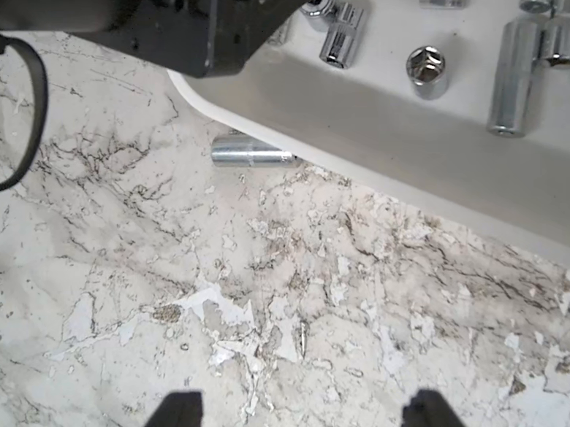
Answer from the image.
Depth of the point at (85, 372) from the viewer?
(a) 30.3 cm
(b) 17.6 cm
(a) 30.3 cm
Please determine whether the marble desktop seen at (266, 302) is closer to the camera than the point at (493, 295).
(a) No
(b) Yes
(a) No
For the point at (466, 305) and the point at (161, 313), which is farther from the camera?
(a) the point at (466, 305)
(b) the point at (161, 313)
(b) the point at (161, 313)
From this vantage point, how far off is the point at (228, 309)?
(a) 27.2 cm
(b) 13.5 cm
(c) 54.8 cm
(a) 27.2 cm
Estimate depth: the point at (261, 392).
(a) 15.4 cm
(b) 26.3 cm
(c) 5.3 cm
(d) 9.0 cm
(b) 26.3 cm
